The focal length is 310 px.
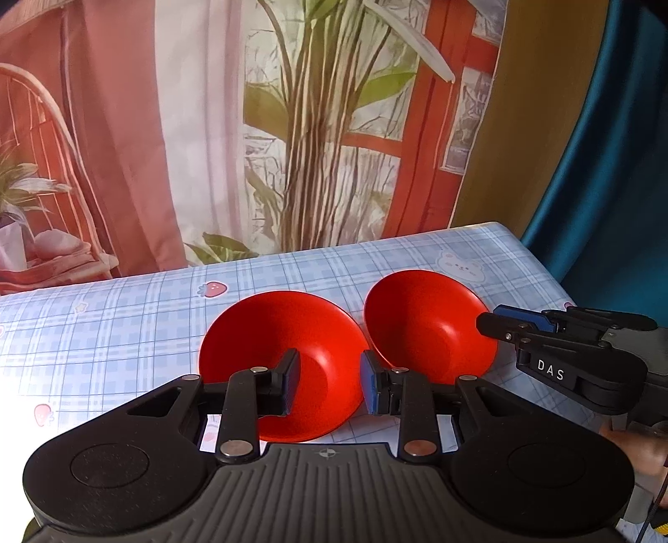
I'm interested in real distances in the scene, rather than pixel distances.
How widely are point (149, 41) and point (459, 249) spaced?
0.468m

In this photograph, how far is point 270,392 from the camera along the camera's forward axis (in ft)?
0.326

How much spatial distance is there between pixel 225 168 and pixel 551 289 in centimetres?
47.3

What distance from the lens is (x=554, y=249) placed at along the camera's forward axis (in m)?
0.527

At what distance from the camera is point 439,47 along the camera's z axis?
0.276 m

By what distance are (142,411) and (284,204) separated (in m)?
0.367

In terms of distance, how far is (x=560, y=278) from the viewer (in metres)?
0.490

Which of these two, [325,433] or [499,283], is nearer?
[325,433]

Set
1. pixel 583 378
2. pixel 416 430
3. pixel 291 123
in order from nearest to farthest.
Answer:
pixel 416 430
pixel 583 378
pixel 291 123

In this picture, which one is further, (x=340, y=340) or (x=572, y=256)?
(x=572, y=256)

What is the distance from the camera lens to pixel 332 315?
0.251 meters

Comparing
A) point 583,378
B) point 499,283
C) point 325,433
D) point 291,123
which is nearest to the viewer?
point 583,378

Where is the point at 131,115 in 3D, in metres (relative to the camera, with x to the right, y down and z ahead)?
(-0.221, -0.187, 0.264)

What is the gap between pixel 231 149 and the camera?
0.335 meters

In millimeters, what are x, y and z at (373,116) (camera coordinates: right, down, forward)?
(55, -197, 333)

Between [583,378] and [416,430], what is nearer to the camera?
[416,430]

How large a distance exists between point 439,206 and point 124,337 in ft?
1.456

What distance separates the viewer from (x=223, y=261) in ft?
1.478

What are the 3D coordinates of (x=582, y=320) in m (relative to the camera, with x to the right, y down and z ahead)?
(0.198, 0.030, 0.181)

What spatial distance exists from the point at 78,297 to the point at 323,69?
0.386 meters

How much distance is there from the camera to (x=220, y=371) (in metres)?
0.216

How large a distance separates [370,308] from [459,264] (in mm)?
192

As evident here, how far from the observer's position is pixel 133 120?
27.0 centimetres
